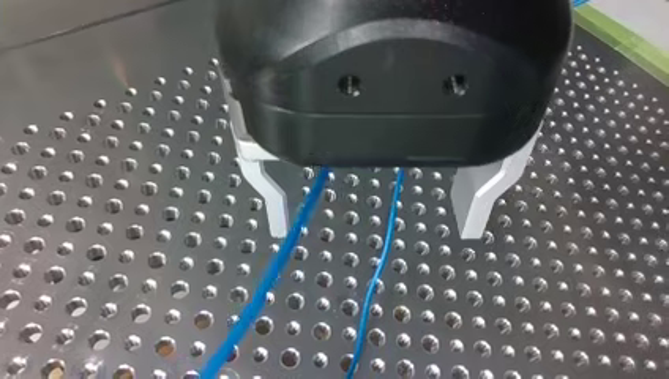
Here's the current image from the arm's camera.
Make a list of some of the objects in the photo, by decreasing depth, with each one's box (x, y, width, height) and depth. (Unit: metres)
1. green tape strip: [574, 5, 95, 82], 0.467 m
2. blue cable: [347, 169, 57, 210], 0.294 m

